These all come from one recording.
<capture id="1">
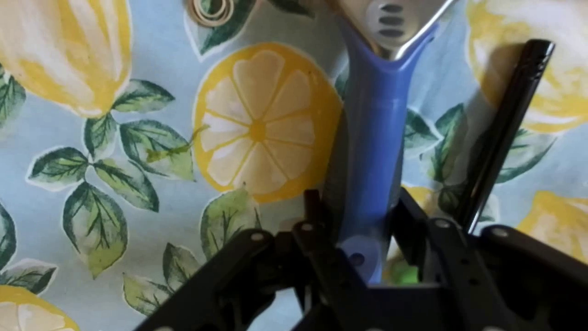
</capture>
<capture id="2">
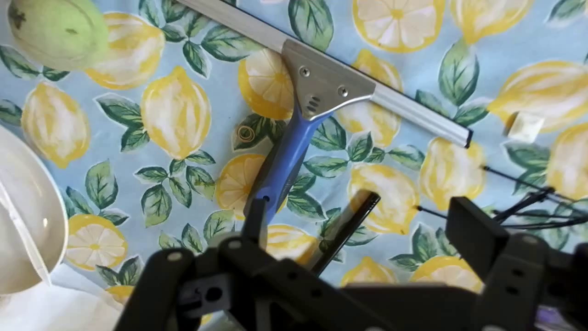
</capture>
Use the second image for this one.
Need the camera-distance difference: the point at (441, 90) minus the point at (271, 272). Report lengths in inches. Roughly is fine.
~9 inches
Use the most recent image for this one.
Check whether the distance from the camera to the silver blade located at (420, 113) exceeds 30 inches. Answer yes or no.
no
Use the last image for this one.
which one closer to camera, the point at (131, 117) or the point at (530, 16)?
the point at (530, 16)
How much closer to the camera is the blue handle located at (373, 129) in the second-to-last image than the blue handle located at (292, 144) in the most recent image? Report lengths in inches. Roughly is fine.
7 inches
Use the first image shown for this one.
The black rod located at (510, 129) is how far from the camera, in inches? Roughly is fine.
~6 inches
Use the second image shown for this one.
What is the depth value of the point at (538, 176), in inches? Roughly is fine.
~13 inches
